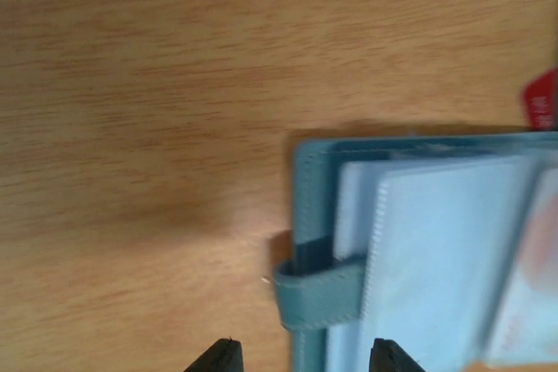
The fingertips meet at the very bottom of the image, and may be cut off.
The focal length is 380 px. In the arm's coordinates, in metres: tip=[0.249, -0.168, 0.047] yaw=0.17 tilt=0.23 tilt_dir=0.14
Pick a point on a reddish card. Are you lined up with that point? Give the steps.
Reddish card: pixel (540, 93)
Going straight down, the gripper lands at: (288, 300)
Gap right in the image: about 0.085 m
Gap up in the image: about 0.058 m
Image right, in the arm's axes = (cos(yaw), sin(yaw)) = (cos(0.17), sin(0.17)) = (0.986, 0.169)
Image up, in the arm's axes = (-sin(yaw), cos(yaw)) = (-0.169, 0.986)
Move = gap right * image right + gap up * image up = 0.085 * (0.986, 0.169) + 0.058 * (-0.169, 0.986) = (0.074, 0.072) m
New position = tip + move = (0.249, -0.168) + (0.074, 0.072) = (0.323, -0.096) m
Length of the move = sqrt(0.074^2 + 0.072^2) = 0.103 m
Lined up (within 0.02 m)? 0.103 >= 0.02, so no
